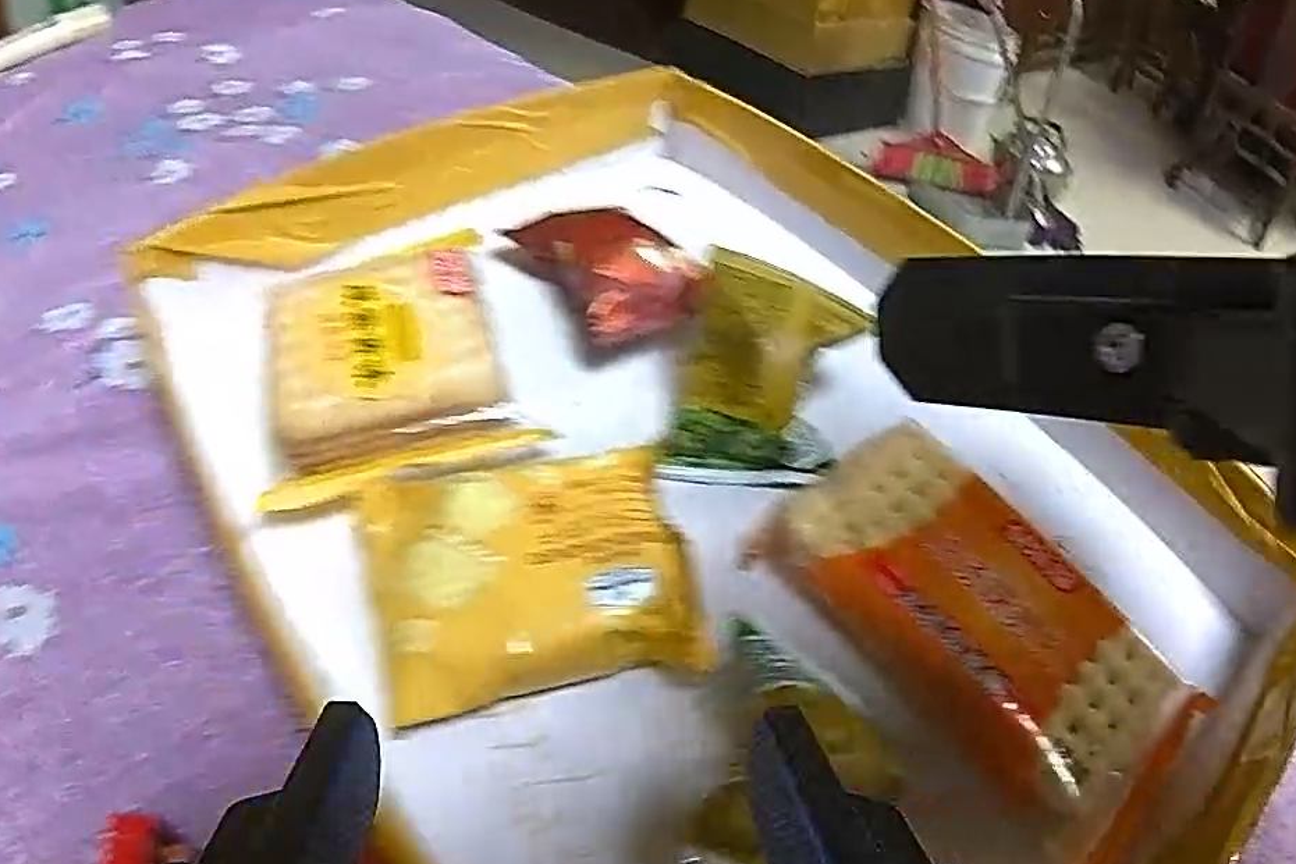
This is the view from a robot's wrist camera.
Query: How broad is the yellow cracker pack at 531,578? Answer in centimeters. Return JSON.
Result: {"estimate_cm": 7.2}
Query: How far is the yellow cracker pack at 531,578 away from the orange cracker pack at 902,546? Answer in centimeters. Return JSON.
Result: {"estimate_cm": 9.1}
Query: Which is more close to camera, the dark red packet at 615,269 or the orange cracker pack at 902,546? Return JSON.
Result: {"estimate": "orange cracker pack"}
